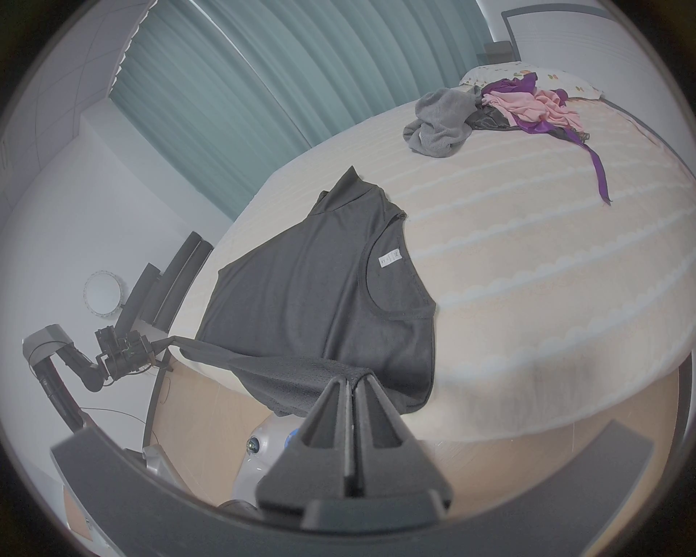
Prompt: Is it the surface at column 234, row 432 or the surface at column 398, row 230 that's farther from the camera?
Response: Farther: the surface at column 234, row 432

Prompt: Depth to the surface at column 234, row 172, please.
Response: 177.1 cm from the camera.

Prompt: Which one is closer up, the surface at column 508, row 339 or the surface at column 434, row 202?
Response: That would be the surface at column 508, row 339.

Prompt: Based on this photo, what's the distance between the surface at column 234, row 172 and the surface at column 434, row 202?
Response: About 234.3 cm.

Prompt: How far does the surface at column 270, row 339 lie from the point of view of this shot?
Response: About 28.4 cm.

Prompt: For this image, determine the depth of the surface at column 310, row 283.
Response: Depth: 31.4 cm.

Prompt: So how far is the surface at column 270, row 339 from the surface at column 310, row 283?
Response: I'd say 11.3 cm.

